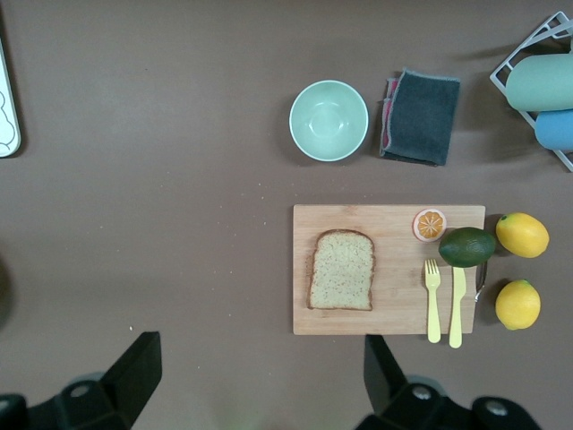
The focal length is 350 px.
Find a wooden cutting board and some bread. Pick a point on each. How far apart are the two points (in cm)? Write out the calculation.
Wooden cutting board: pixel (398, 313), depth ≈ 62.2 cm
Bread: pixel (343, 259), depth ≈ 58.5 cm
Gap in the image plane ≈ 14.7 cm
Depth gap = 62.2 - 58.5 = 3.7 cm
Total distance = sqrt(gap in the image plane^2 + depth gap^2) = sqrt(14.7^2 + 3.7^2) = 15.2 cm
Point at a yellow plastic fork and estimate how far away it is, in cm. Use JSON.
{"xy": [431, 266], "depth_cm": 59.8}
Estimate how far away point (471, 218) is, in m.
0.587
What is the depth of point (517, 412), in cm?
9.4
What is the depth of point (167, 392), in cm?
66.9
